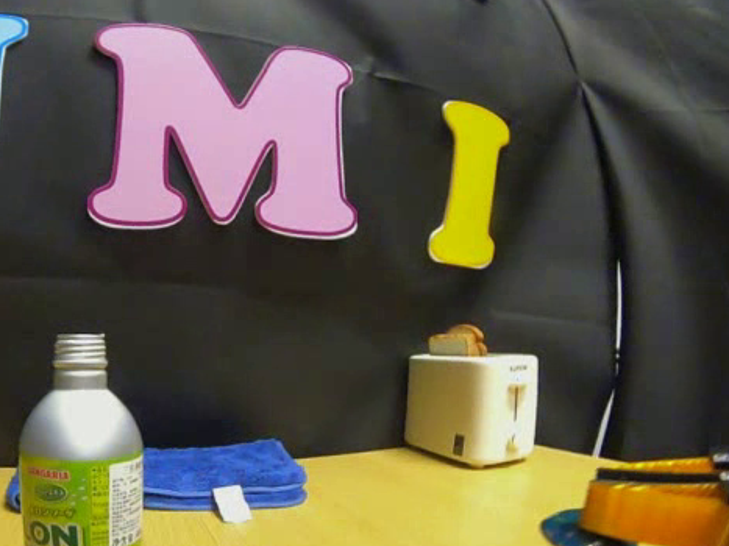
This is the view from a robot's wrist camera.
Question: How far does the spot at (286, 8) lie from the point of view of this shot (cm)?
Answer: Roughly 70.8 cm from the viewpoint.

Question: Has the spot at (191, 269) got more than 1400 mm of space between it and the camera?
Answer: no

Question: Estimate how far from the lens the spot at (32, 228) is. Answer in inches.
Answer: It's 19.0 in away.

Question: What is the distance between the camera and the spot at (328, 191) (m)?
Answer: Depth: 0.676 m.

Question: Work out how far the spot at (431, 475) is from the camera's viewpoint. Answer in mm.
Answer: Somewhere near 609 mm.

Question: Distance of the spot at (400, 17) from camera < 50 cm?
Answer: no

